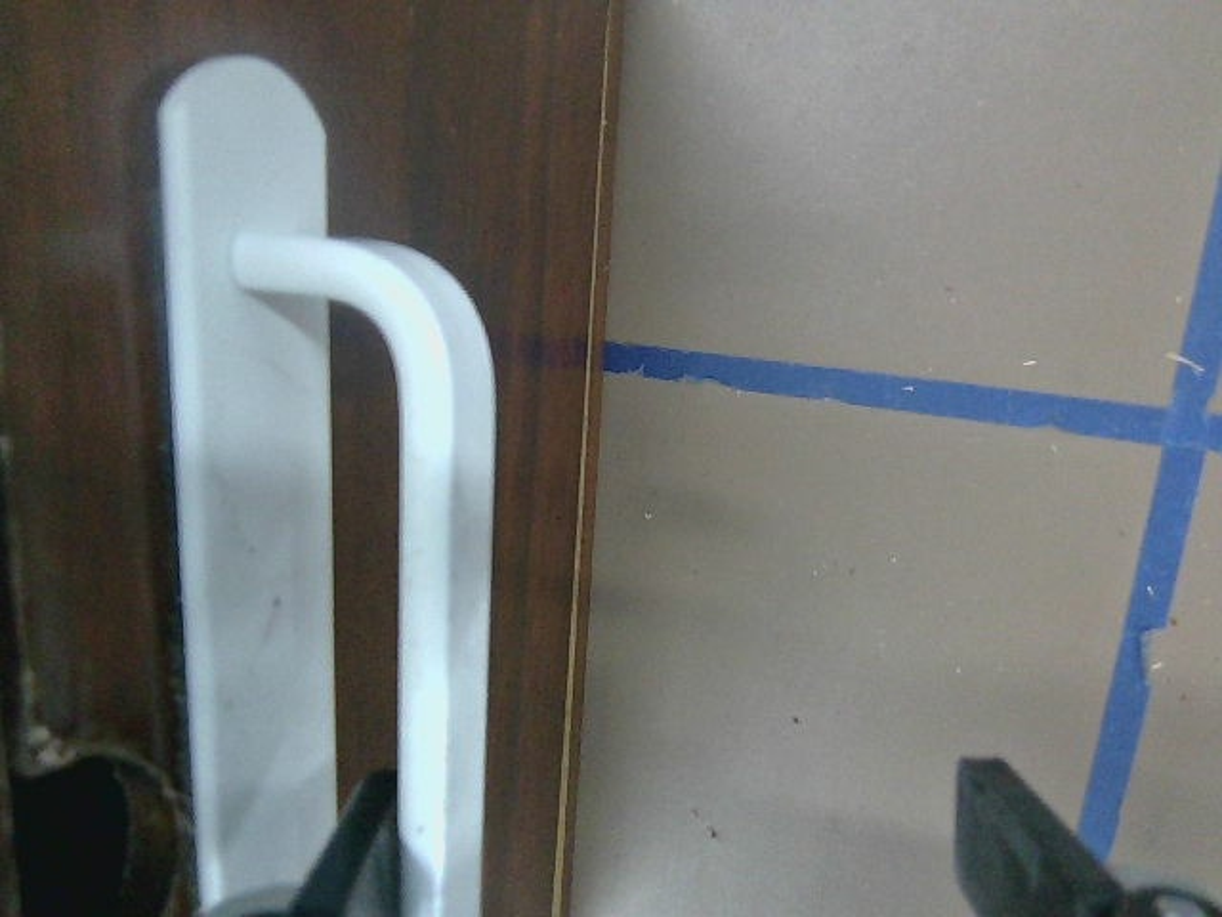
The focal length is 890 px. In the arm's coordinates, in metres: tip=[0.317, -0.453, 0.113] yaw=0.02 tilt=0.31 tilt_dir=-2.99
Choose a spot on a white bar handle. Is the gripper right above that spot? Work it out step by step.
White bar handle: pixel (449, 574)
Where the gripper would land: (774, 596)
Offset right in the image ≈ -0.016 m
Offset up in the image ≈ 0.050 m
Image right, in the arm's axes = (cos(yaw), sin(yaw)) = (cos(0.02), sin(0.02)) = (1.000, 0.020)
Image up, in the arm's axes = (-sin(yaw), cos(yaw)) = (-0.020, 1.000)
Move = offset right * image right + offset up * image up = -0.016 * (1.000, 0.020) + 0.050 * (-0.020, 1.000) = (-0.017, 0.050) m
Target = tip + move = (0.317, -0.453) + (-0.017, 0.050) = (0.300, -0.403) m
Length of the move = sqrt((-0.017)^2 + 0.050^2) = 0.053 m
Lined up (within 0.02 m)? 0.053 >= 0.02, so no
